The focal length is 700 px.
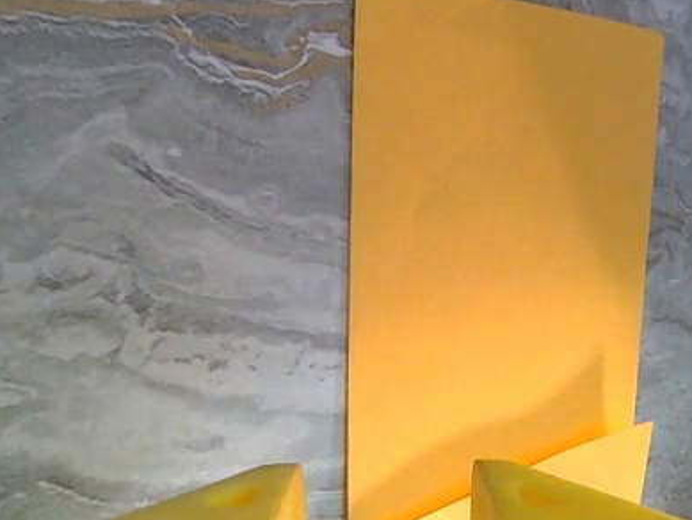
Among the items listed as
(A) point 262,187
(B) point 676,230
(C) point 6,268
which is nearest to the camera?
(C) point 6,268

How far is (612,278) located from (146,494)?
12.4 centimetres

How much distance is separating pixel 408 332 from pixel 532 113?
5.6 centimetres

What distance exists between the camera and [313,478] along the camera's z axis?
123 mm

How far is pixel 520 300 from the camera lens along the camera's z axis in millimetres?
154

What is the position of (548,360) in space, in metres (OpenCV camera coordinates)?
(0.048, 0.024, 0.164)

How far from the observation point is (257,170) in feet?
0.352

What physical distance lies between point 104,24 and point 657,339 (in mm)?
174

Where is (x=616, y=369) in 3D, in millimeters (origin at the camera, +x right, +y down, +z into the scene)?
(72, 29, 183)

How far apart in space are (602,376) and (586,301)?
23 mm

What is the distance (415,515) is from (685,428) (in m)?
0.125

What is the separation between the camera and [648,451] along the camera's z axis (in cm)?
20.6

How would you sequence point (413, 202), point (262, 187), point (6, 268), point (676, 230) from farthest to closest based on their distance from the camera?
point (676, 230) > point (413, 202) > point (262, 187) > point (6, 268)

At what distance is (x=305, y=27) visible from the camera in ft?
0.358

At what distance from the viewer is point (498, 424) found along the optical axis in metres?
0.155

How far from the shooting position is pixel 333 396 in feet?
0.405

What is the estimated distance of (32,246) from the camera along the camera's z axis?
88mm

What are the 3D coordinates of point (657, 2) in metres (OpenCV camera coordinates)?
(0.082, -0.068, 0.177)

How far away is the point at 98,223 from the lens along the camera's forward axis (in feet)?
0.305

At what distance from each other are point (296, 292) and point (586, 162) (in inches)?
3.35

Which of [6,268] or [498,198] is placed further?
[498,198]

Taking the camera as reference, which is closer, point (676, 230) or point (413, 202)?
point (413, 202)

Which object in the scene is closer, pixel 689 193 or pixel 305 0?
pixel 305 0
